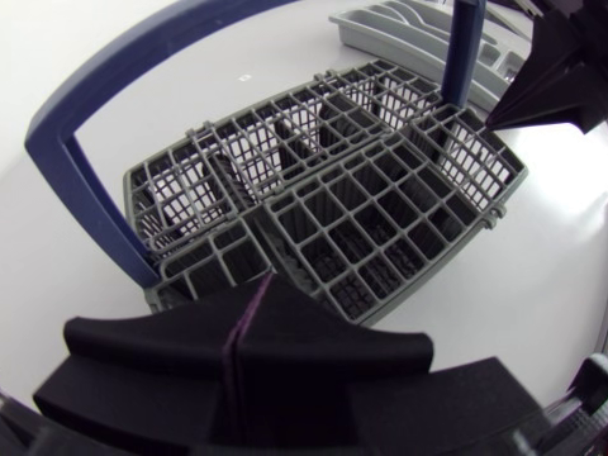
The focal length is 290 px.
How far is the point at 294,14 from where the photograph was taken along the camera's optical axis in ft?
1.807

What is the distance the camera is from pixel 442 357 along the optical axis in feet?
0.653

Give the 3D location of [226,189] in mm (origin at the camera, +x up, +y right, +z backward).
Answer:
(22, -45, -159)

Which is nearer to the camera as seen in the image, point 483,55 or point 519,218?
point 519,218

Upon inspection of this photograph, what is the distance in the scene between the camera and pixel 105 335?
0.034 m

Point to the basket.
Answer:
(347, 208)

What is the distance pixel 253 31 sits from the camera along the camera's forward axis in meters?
0.509

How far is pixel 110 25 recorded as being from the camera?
1.204ft

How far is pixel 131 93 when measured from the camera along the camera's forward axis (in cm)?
41.8

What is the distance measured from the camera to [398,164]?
0.537 ft

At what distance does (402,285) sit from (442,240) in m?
0.032

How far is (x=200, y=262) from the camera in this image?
0.425 feet

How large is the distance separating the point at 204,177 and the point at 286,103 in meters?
0.077

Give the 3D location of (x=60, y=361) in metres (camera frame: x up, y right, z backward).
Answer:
(-0.148, -0.248, -0.193)

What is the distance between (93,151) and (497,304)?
0.552m

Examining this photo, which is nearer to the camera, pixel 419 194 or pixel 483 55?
pixel 419 194

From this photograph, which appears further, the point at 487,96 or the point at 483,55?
the point at 483,55

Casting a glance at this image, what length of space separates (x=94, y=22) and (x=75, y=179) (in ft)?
1.910
